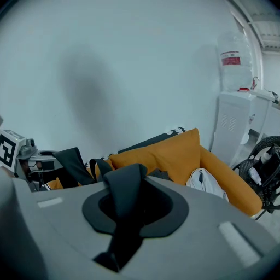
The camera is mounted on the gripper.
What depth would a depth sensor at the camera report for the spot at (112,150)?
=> 54.0 centimetres
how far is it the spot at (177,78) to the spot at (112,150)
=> 62.7 centimetres
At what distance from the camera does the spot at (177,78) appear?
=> 41.2 centimetres
